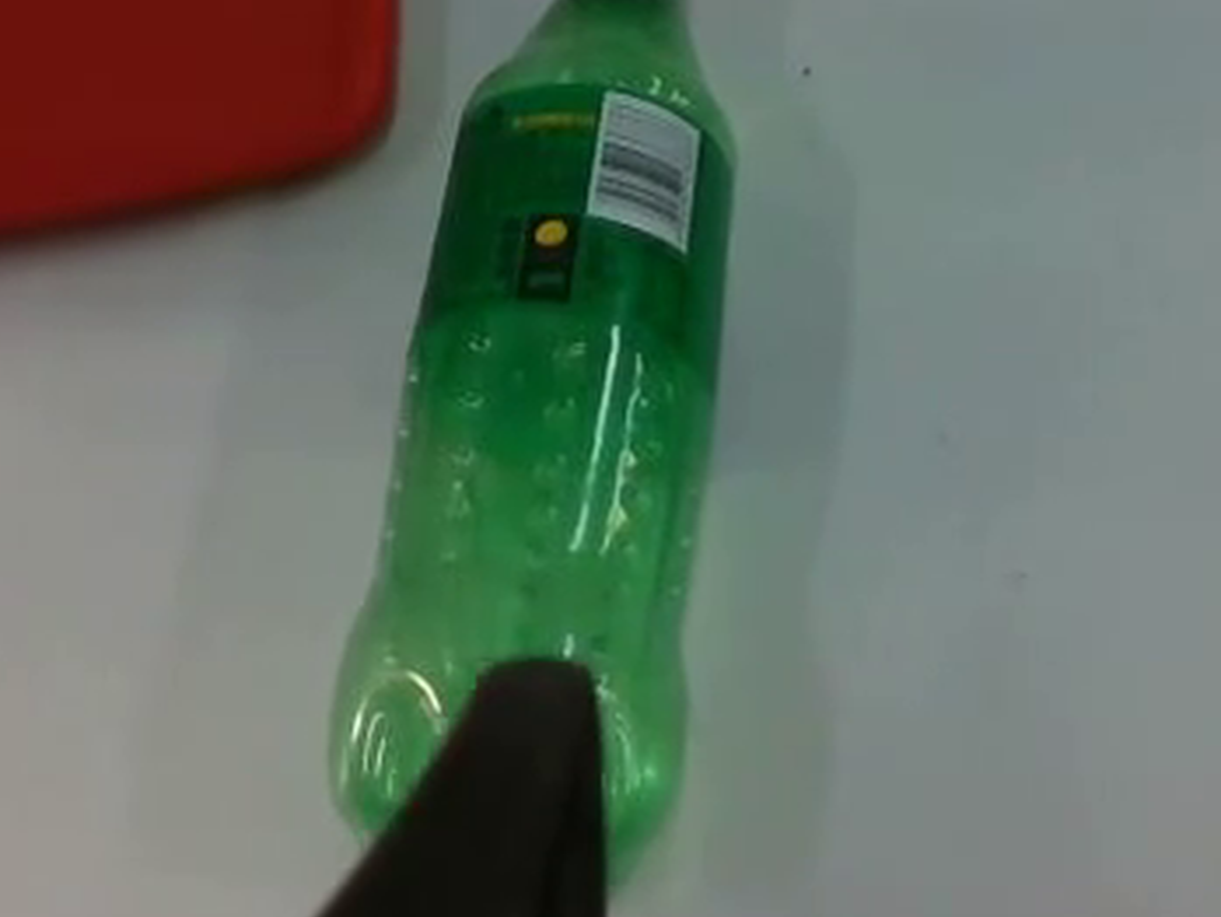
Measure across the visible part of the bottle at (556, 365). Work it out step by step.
Actual size ≈ 6.0 cm
Edges: (413, 342), (713, 392)
Size in pixels = √((713 − 413)² + (392 − 342)²) = 304 px
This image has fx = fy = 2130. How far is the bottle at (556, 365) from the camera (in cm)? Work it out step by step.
Depth = focal length × actual size / size in pixels = 2130 × 6.0 / 304 = 42.0 cm
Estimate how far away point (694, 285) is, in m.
0.433
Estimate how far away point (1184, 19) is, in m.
0.539
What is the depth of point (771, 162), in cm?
51.2
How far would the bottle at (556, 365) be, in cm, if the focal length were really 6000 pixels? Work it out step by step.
Depth = focal length × actual size / size in pixels = 6000 × 6.0 / 304 = 118.4 cm
